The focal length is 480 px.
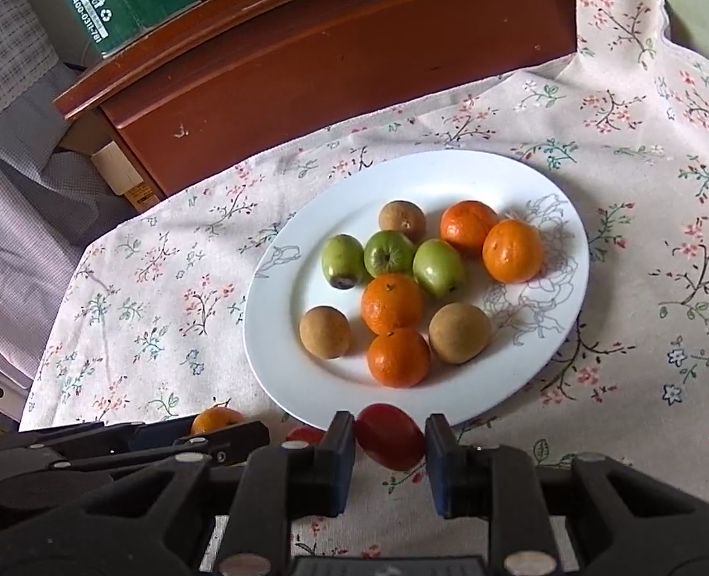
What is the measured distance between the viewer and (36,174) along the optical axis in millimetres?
515

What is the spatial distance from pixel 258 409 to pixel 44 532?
0.694 ft

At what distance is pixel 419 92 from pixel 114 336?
32.7 centimetres

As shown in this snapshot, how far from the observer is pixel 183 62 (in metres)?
0.353

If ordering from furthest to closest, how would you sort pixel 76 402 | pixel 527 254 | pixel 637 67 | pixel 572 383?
pixel 76 402 > pixel 637 67 > pixel 527 254 > pixel 572 383

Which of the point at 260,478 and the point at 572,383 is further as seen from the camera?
the point at 572,383

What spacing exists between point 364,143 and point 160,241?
0.692ft

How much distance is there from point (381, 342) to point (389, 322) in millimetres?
17

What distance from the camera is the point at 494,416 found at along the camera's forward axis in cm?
20.4

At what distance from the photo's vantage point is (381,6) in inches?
12.69

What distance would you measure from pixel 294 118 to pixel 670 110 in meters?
0.301

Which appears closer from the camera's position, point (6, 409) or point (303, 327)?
point (303, 327)

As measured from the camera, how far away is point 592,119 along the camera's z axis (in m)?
0.310

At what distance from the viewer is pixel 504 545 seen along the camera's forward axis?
60 mm

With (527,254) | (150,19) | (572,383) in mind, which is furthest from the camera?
(150,19)

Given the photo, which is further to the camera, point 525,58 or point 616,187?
point 525,58

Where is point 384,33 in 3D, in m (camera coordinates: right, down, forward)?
(0.020, -0.199, 0.341)

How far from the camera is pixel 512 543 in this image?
0.060 meters

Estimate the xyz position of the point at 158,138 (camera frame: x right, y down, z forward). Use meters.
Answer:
(-0.183, -0.140, 0.410)

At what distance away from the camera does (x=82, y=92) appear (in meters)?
0.353

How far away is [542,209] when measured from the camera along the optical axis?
0.851 ft

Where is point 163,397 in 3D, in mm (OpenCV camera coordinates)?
(-129, 72, 302)

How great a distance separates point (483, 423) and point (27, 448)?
0.700 feet
